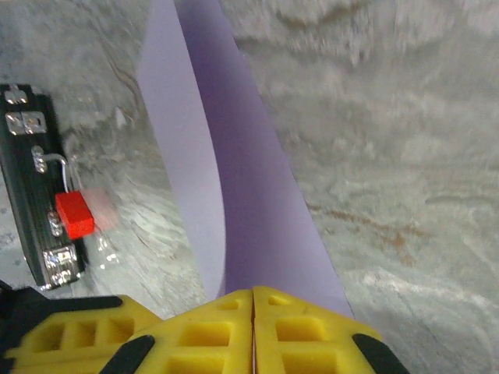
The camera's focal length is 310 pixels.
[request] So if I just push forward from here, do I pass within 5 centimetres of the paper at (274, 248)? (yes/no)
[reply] Yes.
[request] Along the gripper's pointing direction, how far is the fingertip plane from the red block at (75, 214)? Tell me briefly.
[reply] 27.3 centimetres forward.
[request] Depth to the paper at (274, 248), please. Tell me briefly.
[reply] Roughly 15.1 centimetres from the viewpoint.
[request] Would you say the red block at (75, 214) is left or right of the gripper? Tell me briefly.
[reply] Hmm, left.
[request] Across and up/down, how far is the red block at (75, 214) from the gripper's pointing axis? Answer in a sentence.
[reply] Go 22.9 centimetres left and 12.9 centimetres down.
